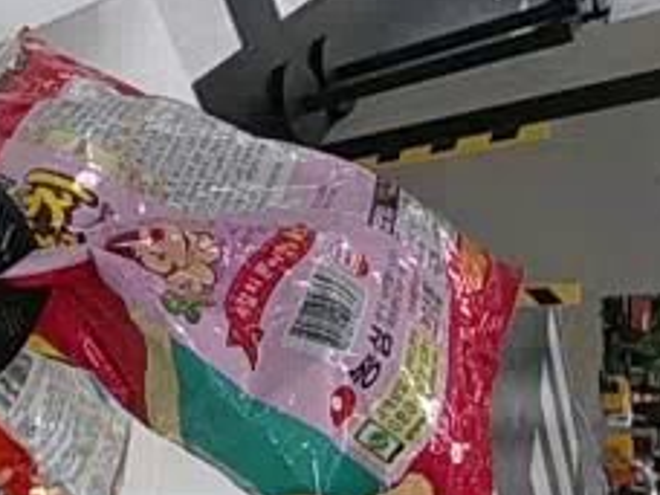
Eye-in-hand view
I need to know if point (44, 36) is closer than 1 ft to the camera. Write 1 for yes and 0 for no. 0
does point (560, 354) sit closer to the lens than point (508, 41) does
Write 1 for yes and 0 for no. 0
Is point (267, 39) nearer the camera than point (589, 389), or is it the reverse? point (267, 39)
